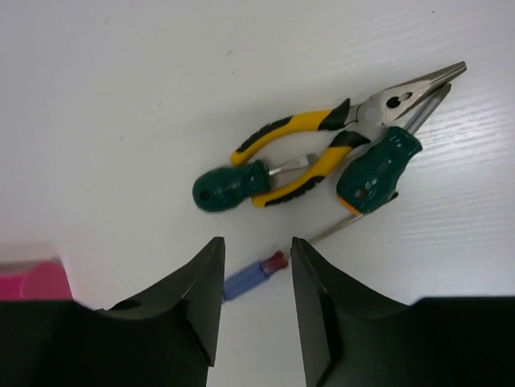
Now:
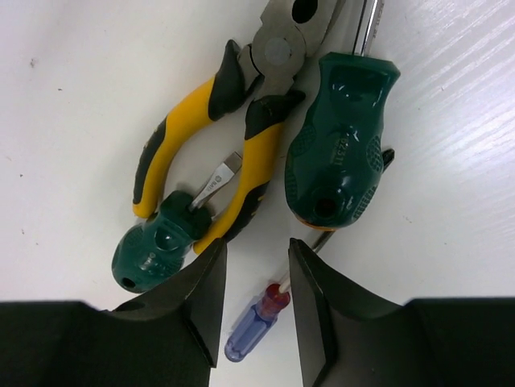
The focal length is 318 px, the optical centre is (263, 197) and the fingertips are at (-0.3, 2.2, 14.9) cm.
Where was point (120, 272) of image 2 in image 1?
[202, 187]
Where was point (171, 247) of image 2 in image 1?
[250, 186]
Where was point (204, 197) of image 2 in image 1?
[283, 170]
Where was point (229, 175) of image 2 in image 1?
[305, 164]
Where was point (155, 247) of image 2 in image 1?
[238, 182]
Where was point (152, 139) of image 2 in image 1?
[275, 123]
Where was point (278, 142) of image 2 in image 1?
[345, 157]
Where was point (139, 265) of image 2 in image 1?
[219, 188]
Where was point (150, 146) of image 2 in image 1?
[271, 125]
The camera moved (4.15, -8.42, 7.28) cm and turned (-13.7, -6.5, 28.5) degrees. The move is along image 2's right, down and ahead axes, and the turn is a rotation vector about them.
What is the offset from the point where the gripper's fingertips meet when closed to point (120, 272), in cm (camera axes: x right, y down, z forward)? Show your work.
Same point in image 1: (202, 187)
Lens distortion: small
With the camera's turn undone = (202, 187) rotated by (13.7, 6.5, -28.5) degrees = (220, 135)
Parallax in y = 135 - 272 = -137 px
Pixels from centre = 135 - 197 = -62 px
Depth = (focal length * move down - pixels from centre * move ahead) / parallax = (318 * (-8.42) - (-62) * 7.28) / (-137) = (-2677.56 - (-451.36)) / (-137) = -2226.2 / (-137) = 16.2 cm
Right of the camera = (x - centre x) * depth / focal length = (120 - 263) * 16.2 / 318 = -7.3 cm
Down from the camera = (y - centre y) * depth / focal length = (272 - 197) * 16.2 / 318 = 3.8 cm
Offset = (right, down, depth) - fingertips = (-7.3, 3.8, 16.2) - (-0.3, 2.2, 14.9) = (-7.0, 1.6, 1.3) cm
Between the fingers? no
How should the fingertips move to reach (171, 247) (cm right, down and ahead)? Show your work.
Same point in image 1: (250, 186)
Lens distortion: small
With the camera's turn undone = (250, 186) rotated by (13.7, 6.5, -28.5) degrees = (262, 110)
Parallax in y = 110 - 247 = -137 px
Pixels from centre = 110 - 197 = -87 px
Depth = (focal length * move down - pixels from centre * move ahead) / parallax = (318 * (-8.42) - (-87) * 7.28) / (-137) = (-2677.56 - (-633.36)) / (-137) = -2044.2 / (-137) = 14.9 cm
Right of the camera = (x - centre x) * depth / focal length = (171 - 263) * 14.9 / 318 = -4.3 cm
Down from the camera = (y - centre y) * depth / focal length = (247 - 197) * 14.9 / 318 = 2.3 cm
Offset = (right, down, depth) - fingertips = (-4.3, 2.3, 14.9) - (-0.3, 2.2, 14.9) = (-4.0, 0.1, 0.0) cm
Between the fingers? maybe
